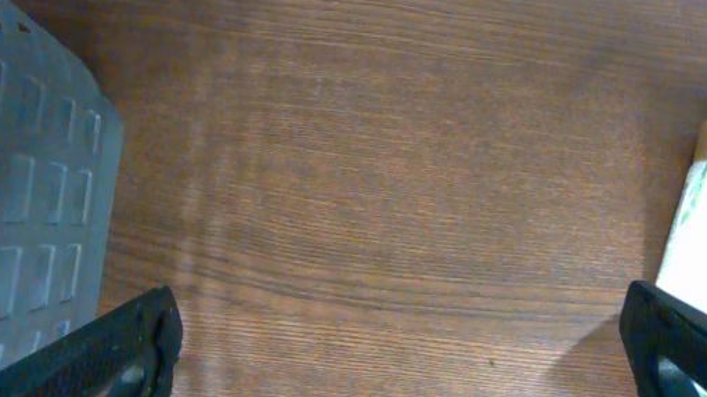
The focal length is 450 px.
In this image, how far are the gripper's fingertips from the grey basket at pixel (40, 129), in centimetres? Return JSON.

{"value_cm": 19.8}

